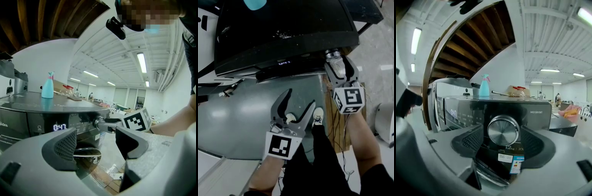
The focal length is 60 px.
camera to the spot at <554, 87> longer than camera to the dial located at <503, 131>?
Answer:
Yes
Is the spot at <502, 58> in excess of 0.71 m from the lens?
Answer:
Yes
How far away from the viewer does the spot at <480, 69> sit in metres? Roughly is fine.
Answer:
Approx. 1.9 m
